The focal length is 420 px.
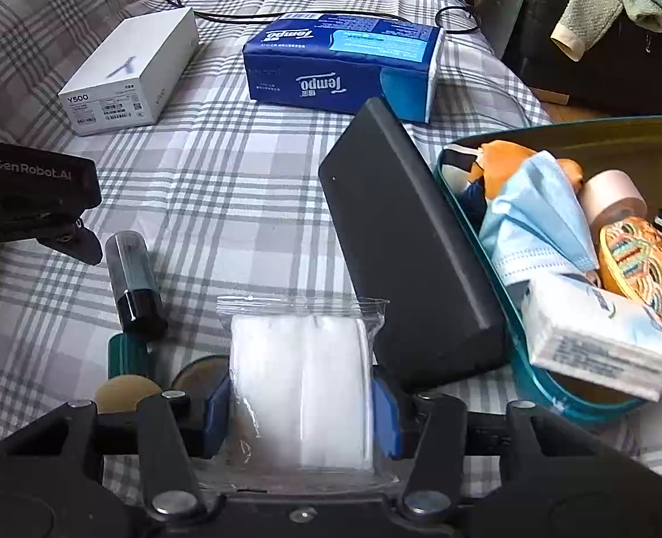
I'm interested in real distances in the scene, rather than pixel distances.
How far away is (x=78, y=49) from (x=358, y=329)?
459mm

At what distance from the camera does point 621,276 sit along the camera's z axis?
19.5 centimetres

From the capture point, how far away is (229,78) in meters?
0.39

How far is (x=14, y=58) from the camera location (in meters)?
0.29

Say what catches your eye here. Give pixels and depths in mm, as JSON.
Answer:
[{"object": "small roll", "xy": [611, 191], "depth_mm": 222}, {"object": "blue face mask", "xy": [530, 223], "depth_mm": 208}, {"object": "plaid cloth", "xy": [213, 188], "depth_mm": 298}, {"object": "black slab", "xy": [403, 240], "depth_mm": 207}, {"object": "patterned pouch", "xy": [645, 263], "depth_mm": 187}, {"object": "tissue pack", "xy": [599, 338], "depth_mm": 149}]

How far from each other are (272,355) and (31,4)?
462 millimetres

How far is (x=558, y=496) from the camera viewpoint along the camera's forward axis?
53 mm

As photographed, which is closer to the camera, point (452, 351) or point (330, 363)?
point (330, 363)

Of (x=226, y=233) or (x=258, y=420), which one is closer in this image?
(x=258, y=420)

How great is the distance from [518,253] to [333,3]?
0.47 meters

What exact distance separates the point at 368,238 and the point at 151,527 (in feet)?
0.64

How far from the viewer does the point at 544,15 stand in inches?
31.58

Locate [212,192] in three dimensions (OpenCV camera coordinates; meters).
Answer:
(-0.084, -0.055, 0.296)

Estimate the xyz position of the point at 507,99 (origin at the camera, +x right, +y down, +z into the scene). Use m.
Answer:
(0.171, -0.162, 0.368)

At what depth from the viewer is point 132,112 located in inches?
13.44

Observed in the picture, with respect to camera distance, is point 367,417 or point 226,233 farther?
point 226,233

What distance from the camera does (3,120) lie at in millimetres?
290

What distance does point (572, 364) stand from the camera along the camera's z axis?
0.16 meters
